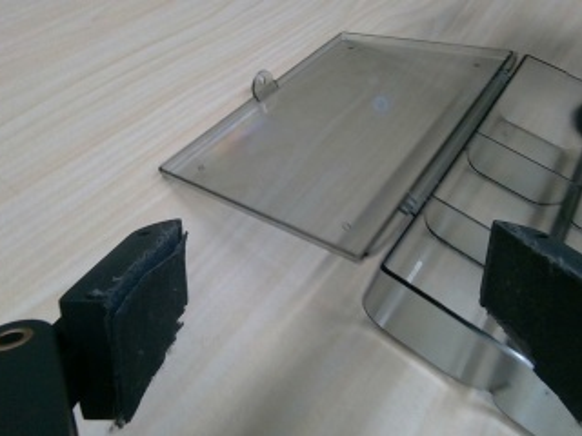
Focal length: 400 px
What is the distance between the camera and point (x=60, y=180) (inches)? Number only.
8.2
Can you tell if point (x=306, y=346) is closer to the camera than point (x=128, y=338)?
no
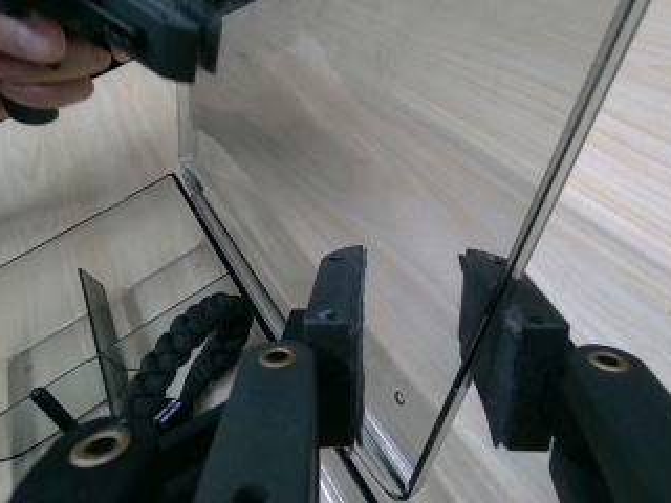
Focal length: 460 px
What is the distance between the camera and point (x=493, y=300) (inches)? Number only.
2.8
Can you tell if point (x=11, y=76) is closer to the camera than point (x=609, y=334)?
no
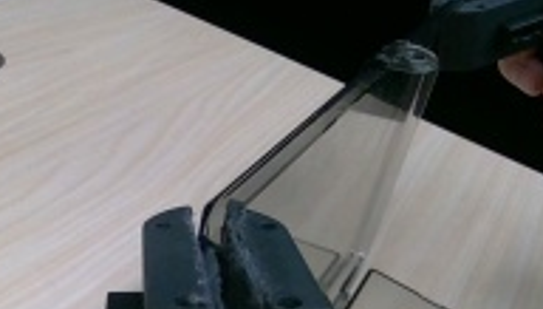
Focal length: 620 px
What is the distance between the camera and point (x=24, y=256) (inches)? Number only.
11.8
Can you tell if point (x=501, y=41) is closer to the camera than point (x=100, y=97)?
yes
